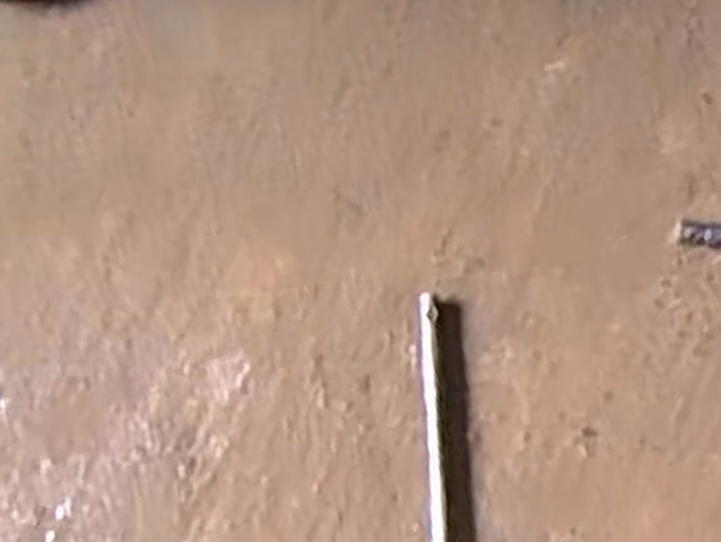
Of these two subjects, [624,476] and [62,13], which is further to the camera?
[62,13]

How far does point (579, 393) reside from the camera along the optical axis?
100.5cm

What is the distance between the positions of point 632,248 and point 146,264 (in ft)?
1.442

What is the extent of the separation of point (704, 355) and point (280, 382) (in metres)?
0.368

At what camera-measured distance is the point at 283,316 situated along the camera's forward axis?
1053mm

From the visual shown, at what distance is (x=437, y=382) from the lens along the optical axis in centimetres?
101.1

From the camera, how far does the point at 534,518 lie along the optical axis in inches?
37.36

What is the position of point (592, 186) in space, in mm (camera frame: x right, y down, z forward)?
(219, -79, 1105)

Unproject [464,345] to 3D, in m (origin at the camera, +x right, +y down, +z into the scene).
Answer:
(0.091, 0.065, 1.029)

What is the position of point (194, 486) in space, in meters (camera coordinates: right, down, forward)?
(-0.133, 0.175, 0.980)

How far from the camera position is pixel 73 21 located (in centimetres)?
121.9

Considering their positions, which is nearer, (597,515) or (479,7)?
(597,515)

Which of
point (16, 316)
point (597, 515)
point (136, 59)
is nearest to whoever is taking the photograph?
point (597, 515)

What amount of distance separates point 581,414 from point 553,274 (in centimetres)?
14.0

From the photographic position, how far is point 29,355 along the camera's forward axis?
3.455ft

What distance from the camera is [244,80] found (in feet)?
3.832

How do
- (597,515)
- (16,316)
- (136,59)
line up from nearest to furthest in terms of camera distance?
(597,515)
(16,316)
(136,59)

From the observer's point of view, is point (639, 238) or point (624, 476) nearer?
point (624, 476)

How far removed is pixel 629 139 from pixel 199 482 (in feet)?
1.679

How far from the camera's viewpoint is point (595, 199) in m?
1.098

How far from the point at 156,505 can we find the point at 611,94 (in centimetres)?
57.8

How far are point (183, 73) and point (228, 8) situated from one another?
89 millimetres

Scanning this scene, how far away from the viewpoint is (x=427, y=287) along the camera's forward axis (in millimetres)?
1059
